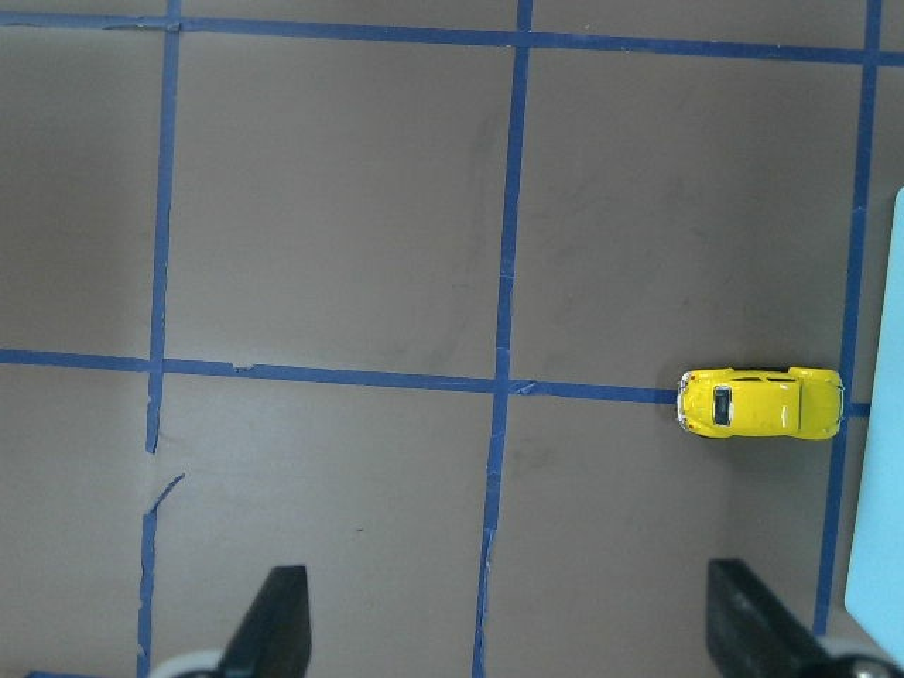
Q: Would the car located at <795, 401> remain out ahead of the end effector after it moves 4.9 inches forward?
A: Yes
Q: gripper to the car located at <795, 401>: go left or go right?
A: right
